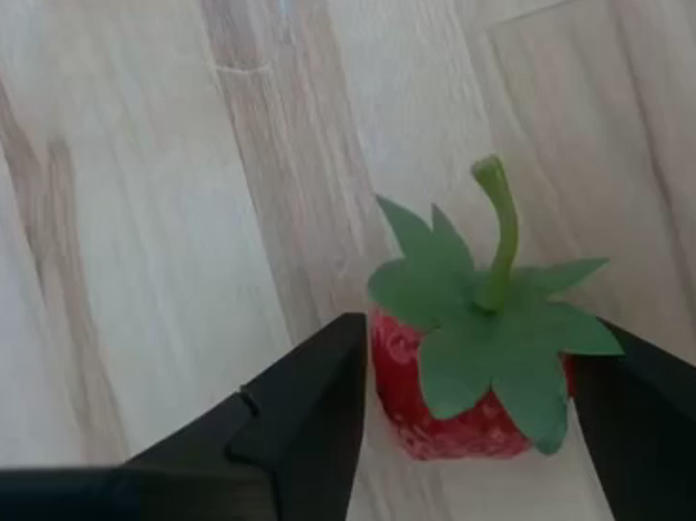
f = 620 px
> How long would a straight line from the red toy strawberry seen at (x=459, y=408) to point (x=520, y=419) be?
About 8 mm.
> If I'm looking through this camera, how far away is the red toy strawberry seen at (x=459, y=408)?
About 79 mm.
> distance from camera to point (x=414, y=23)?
About 104 mm.
